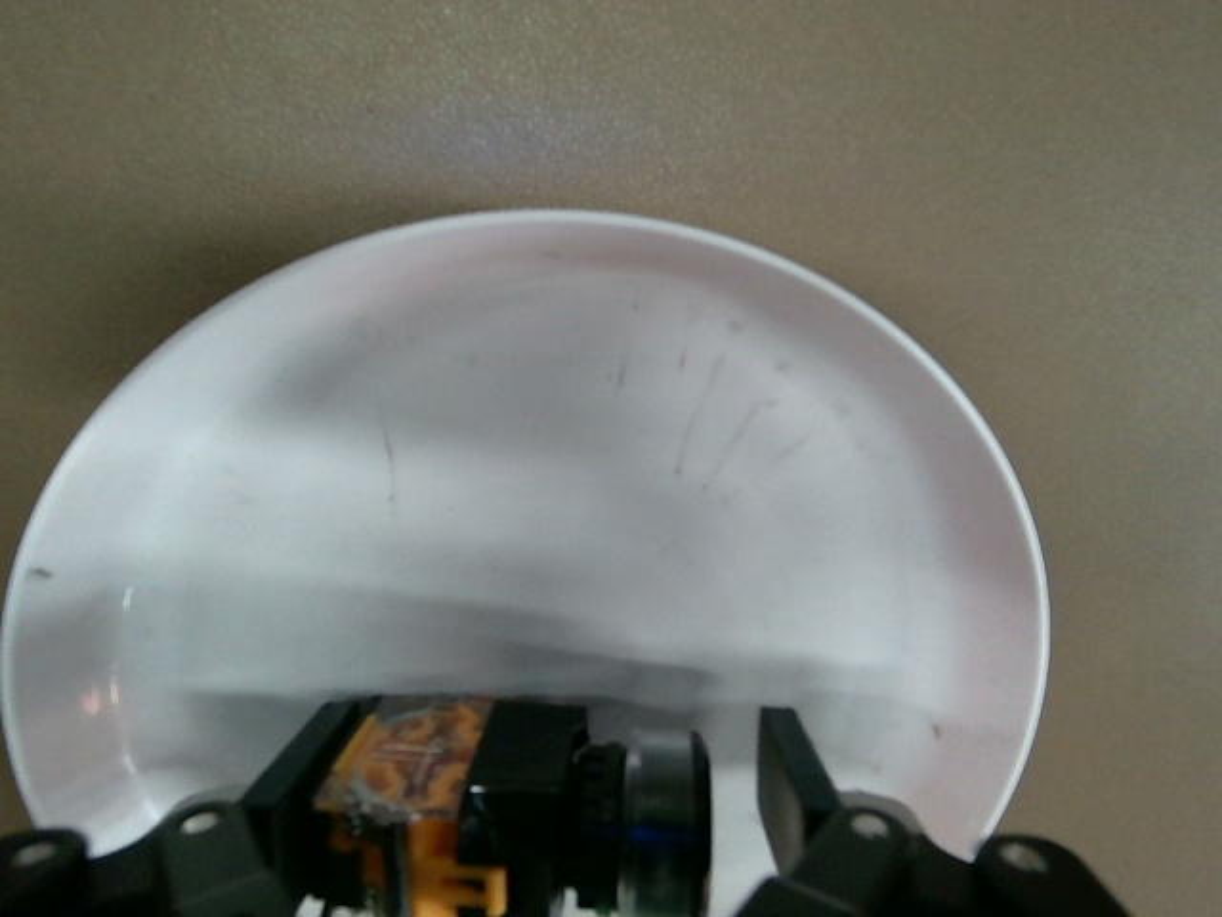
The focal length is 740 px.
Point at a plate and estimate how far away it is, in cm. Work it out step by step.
Pixel: (608, 459)
Edge pixels: (41, 501), (1044, 601)
Apparent size = √((1044 - 41)² + (601 - 501)²) = 1008 px
Real size ≈ 17.2 cm
Distance = focal length · real size / apparent size = 740 · 17.2 / 1008 = 12.6 cm
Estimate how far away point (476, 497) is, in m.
0.141
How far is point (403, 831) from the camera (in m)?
0.122
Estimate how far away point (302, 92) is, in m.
0.118
